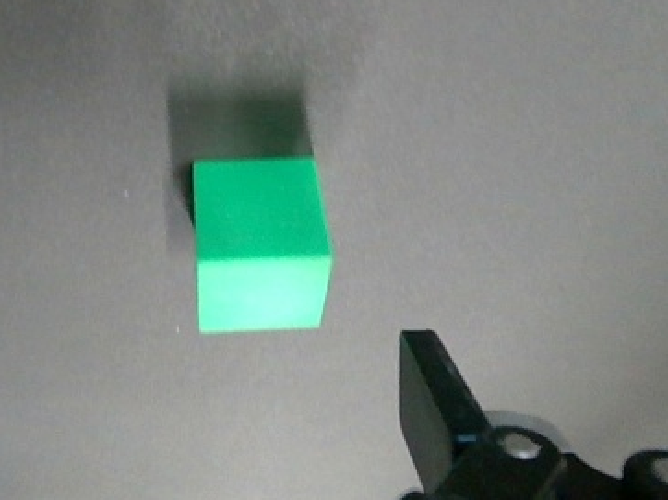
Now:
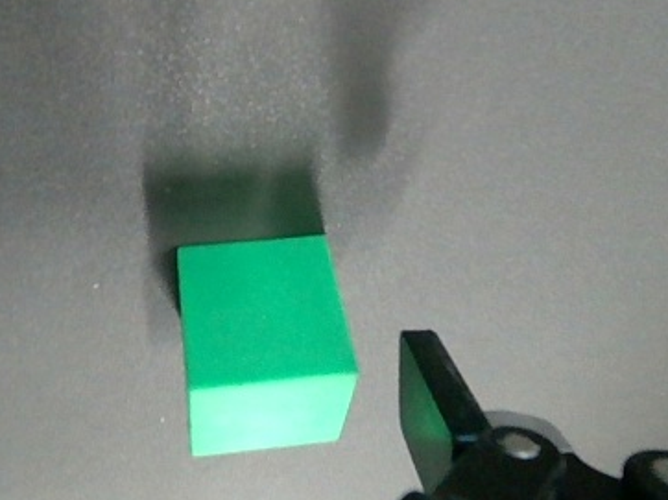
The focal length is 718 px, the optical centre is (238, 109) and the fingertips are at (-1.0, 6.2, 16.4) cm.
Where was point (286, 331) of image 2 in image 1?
[278, 225]
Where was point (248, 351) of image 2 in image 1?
[246, 236]
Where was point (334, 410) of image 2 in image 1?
[315, 293]
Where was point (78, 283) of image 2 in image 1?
[111, 190]
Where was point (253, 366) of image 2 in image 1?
[249, 248]
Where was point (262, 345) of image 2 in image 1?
[258, 234]
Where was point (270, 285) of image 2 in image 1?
[267, 192]
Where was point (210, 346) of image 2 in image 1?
[216, 236]
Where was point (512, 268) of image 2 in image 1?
[474, 191]
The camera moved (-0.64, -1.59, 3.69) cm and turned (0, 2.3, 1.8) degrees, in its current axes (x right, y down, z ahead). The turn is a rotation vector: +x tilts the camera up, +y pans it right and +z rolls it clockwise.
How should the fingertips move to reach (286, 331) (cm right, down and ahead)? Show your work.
Match in image 1: (278, 225)
Lens distortion: small
Corrected for the turn = (278, 225) rotated by (0, -2.3, -1.8) degrees = (253, 224)
Parallax in y = 224 - 331 = -107 px
Pixels from centre = 224 - 109 = 115 px
Depth = (focal length · move down - pixels from centre · move ahead) / parallax = (718 · (-1.59) - 115 · 3.69) / (-107) = (-1141.62 - 424.35) / (-107) = -1565.97 / (-107) = 14.6 cm
Right of the camera = (x - centre x) · depth / focal length = (286 - 238) · 14.6 / 718 = 1.0 cm
Down from the camera = (y - centre y) · depth / focal length = (331 - 109) · 14.6 / 718 = 4.5 cm
From the fingertips = (right, down, depth) - fingertips = (1.0, 4.5, 14.6) - (-1.0, 6.2, 16.4) = (2.0, -1.7, -1.8) cm
Would the fingertips close on that exact spot? no
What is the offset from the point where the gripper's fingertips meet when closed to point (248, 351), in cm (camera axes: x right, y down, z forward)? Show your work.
Match in image 1: (246, 236)
Lens distortion: small
Corrected for the turn = (246, 236) rotated by (0, -2.3, -1.8) degrees = (221, 236)
Parallax in y = 236 - 351 = -115 px
Pixels from centre = 236 - 109 = 127 px
Depth = (focal length · move down - pixels from centre · move ahead) / parallax = (718 · (-1.59) - 127 · 3.69) / (-115) = (-1141.62 - 468.63) / (-115) = -1610.25 / (-115) = 14.0 cm
Right of the camera = (x - centre x) · depth / focal length = (248 - 238) · 14.0 / 718 = 0.2 cm
Down from the camera = (y - centre y) · depth / focal length = (351 - 109) · 14.0 / 718 = 4.7 cm
From the fingertips = (right, down, depth) - fingertips = (0.2, 4.7, 14.0) - (-1.0, 6.2, 16.4) = (1.2, -1.5, -2.4) cm
Would the fingertips close on that exact spot? maybe
